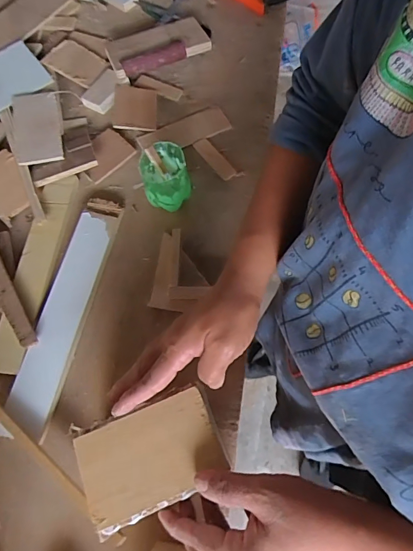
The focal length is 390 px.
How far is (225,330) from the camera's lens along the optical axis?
31.6 centimetres

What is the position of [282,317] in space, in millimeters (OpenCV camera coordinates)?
(66, 35, 344)

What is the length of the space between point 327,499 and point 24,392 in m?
0.30

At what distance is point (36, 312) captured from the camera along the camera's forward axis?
1.513 feet

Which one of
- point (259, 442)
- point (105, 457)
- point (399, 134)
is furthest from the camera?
point (259, 442)

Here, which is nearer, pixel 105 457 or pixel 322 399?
pixel 322 399

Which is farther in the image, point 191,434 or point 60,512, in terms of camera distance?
point 60,512

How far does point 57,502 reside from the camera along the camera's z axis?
39.7 centimetres

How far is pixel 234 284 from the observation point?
333 millimetres

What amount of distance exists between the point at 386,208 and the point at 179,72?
0.49 metres

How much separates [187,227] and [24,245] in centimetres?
20.6

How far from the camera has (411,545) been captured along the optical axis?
0.874ft

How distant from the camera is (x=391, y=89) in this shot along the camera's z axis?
208 millimetres

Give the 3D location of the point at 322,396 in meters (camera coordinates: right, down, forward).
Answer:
(0.087, 0.089, 0.300)

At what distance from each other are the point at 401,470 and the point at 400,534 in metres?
0.04

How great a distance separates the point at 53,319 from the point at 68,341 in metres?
0.03

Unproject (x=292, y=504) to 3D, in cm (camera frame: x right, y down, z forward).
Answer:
(5.9, 15.6, 28.3)

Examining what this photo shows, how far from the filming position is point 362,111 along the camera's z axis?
0.739ft

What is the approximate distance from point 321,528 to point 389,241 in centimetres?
19.9

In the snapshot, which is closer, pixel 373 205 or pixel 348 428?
pixel 373 205

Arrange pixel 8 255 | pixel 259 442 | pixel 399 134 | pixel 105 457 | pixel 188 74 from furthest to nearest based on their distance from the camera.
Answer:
pixel 259 442 → pixel 188 74 → pixel 8 255 → pixel 105 457 → pixel 399 134

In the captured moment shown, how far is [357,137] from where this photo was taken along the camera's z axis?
0.773ft

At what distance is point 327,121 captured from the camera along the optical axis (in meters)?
0.33
